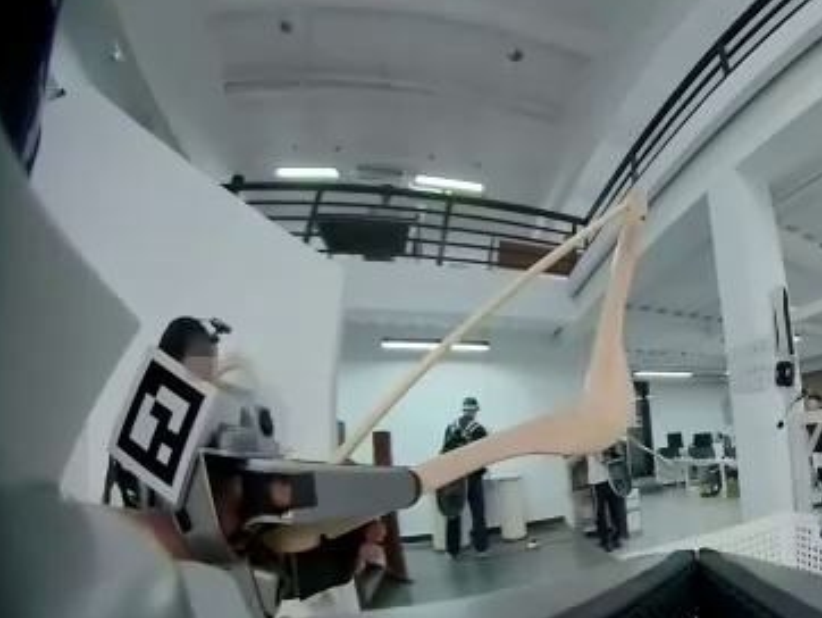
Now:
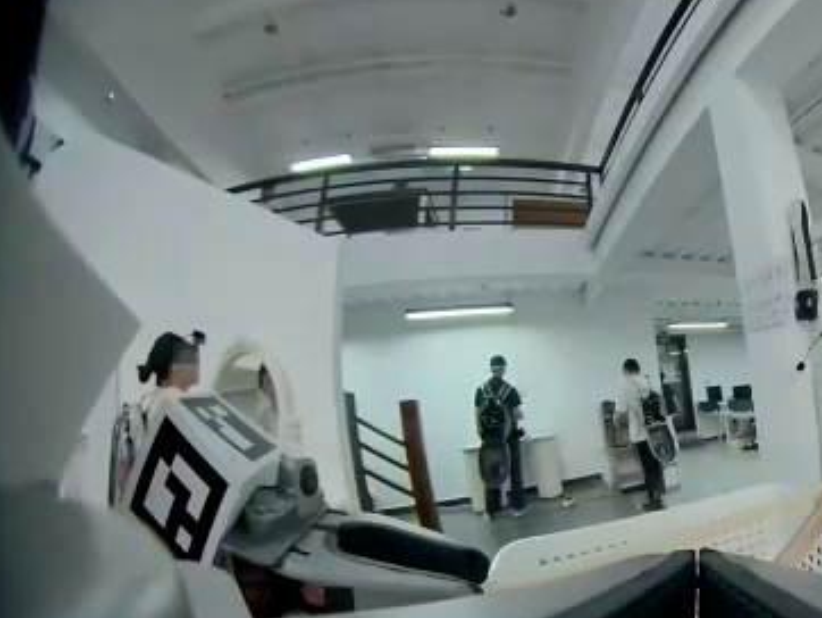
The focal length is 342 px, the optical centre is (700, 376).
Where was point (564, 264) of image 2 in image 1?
[547, 310]
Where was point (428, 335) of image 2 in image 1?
[401, 365]
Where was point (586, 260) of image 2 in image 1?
[568, 307]
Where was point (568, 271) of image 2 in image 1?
[550, 317]
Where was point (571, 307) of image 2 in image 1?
[544, 349]
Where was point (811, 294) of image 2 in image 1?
[789, 365]
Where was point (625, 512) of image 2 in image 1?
[587, 556]
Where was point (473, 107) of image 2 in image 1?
[465, 142]
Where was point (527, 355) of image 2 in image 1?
[500, 394]
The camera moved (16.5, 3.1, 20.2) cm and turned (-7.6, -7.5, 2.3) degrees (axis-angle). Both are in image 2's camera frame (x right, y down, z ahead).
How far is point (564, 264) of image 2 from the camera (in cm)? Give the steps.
Match in image 1: (547, 310)
Lens distortion: too large to triangulate
Depth ~ 307.5 cm
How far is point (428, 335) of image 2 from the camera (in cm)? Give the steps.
Match in image 1: (401, 365)
Lens distortion: too large to triangulate
Depth ~ 345.2 cm
